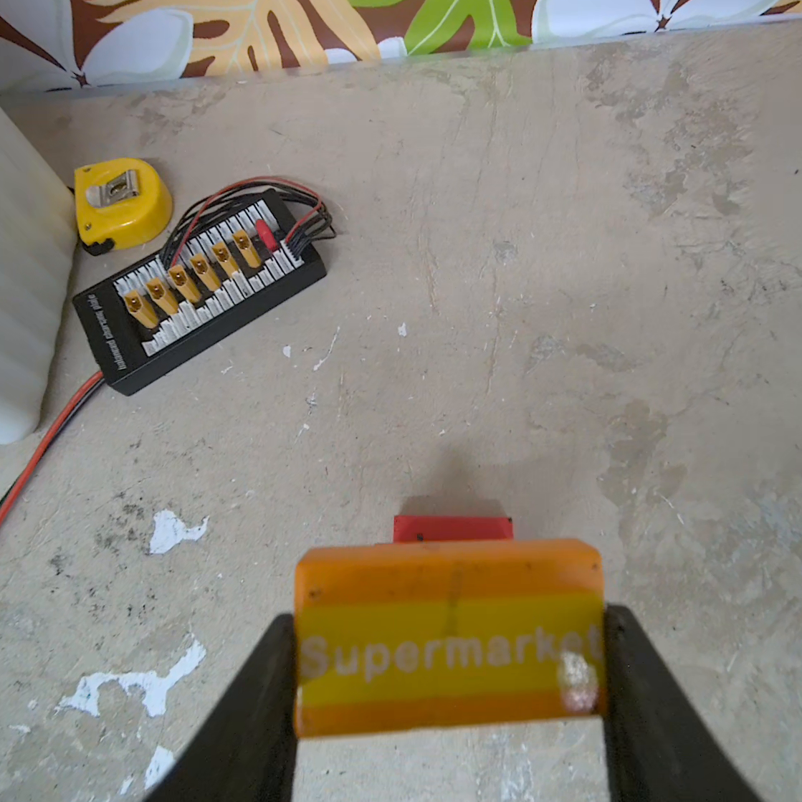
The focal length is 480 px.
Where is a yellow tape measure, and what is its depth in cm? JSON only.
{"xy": [122, 199], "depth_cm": 31.6}
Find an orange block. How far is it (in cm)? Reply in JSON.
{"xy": [448, 574], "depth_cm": 9.0}
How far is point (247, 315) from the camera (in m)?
0.300
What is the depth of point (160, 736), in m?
0.225
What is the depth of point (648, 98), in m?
0.372
